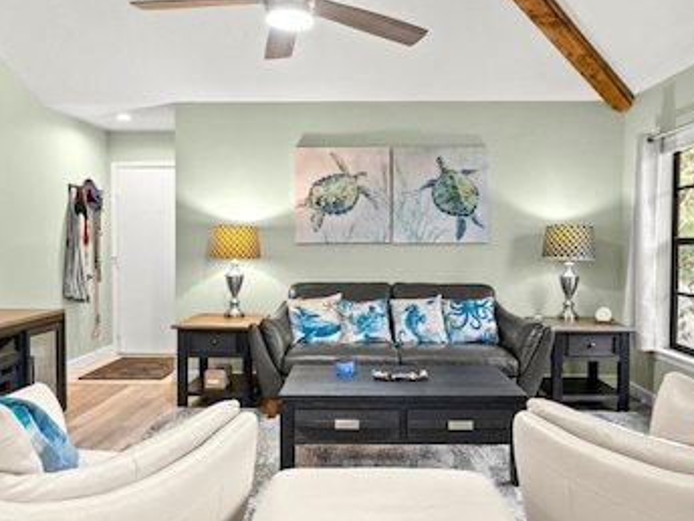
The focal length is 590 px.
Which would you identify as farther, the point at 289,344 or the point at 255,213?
the point at 255,213

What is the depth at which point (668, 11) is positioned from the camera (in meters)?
3.44

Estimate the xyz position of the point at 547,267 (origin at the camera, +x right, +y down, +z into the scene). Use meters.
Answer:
(1.68, 0.06, 4.95)

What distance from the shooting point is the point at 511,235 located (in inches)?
195

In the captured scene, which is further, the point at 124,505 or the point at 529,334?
the point at 529,334

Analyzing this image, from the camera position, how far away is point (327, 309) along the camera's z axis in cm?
441

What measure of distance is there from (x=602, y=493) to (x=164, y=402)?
3.53m

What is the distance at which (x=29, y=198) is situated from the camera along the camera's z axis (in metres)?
4.84

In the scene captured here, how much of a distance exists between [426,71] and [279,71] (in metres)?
1.13

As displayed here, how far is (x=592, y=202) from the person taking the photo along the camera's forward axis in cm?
493

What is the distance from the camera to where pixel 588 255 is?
4.51m

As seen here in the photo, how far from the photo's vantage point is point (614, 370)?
481cm

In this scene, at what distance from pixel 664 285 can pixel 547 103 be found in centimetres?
174

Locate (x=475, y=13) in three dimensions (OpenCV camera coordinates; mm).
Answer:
(847, -1632, 3923)

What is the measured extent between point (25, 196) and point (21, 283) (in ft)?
2.28

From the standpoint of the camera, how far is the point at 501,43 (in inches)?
165

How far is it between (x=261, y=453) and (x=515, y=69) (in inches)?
129

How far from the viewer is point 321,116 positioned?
5.00 metres

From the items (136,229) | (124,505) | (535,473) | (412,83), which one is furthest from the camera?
(136,229)

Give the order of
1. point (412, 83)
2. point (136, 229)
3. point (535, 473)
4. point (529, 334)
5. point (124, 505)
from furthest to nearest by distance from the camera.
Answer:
point (136, 229) > point (412, 83) > point (529, 334) > point (535, 473) > point (124, 505)

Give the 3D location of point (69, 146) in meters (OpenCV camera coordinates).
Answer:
(-2.53, -1.04, 5.45)

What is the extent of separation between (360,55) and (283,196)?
1320 millimetres

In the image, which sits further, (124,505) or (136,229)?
(136,229)
